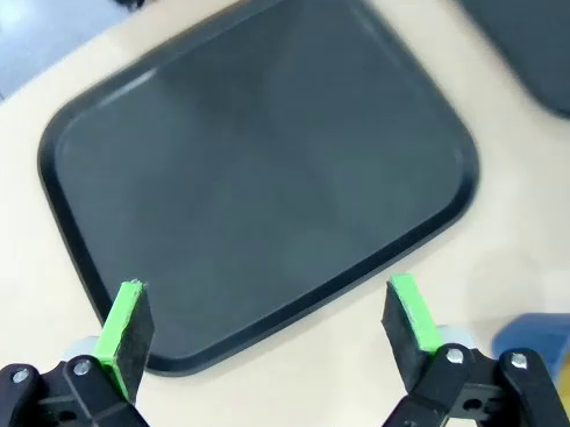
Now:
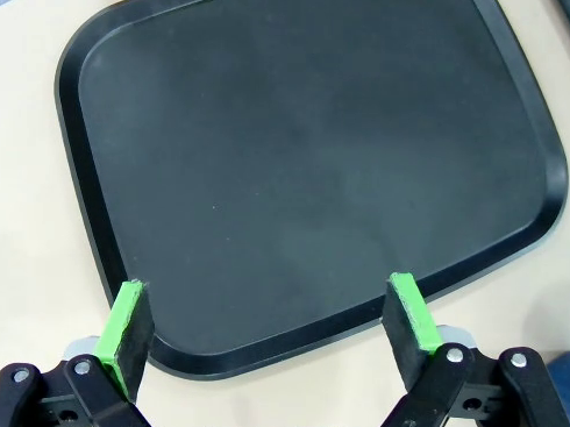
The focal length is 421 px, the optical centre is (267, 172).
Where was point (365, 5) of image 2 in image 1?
[263, 51]
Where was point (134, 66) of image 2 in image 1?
[94, 144]
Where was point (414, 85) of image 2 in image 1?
[313, 109]
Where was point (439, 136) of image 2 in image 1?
[341, 147]
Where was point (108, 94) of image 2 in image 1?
[79, 169]
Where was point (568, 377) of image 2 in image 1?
[512, 337]
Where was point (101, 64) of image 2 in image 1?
[70, 146]
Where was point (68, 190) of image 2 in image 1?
[62, 246]
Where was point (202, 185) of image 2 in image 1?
[157, 225]
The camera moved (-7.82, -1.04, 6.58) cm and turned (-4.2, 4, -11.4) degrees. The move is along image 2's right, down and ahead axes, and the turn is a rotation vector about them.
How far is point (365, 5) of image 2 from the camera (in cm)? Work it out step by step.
In image 1: (263, 51)
Lens distortion: too large to triangulate
Depth ≈ 29.3 cm
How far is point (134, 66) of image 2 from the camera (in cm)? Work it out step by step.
In image 1: (94, 144)
Lens distortion: too large to triangulate
Depth ≈ 27.9 cm
